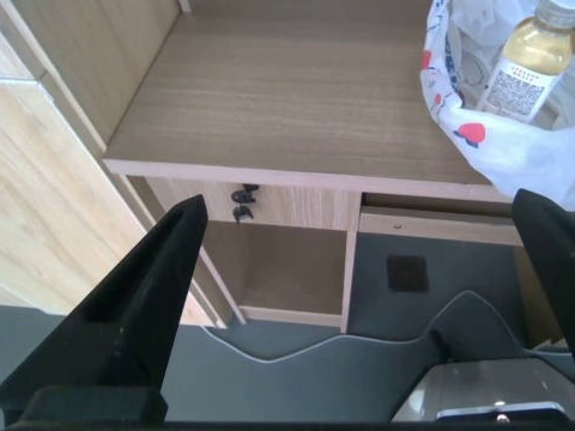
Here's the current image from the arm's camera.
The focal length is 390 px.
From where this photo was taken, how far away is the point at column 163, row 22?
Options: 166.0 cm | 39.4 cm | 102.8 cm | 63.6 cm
63.6 cm
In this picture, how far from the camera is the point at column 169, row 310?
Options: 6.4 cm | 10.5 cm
10.5 cm
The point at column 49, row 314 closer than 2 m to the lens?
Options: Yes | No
Yes
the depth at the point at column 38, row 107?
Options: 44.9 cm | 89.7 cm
44.9 cm
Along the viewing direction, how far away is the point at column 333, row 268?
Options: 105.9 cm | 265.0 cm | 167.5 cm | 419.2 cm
105.9 cm
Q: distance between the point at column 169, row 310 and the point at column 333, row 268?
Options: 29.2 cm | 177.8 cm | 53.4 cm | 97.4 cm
97.4 cm
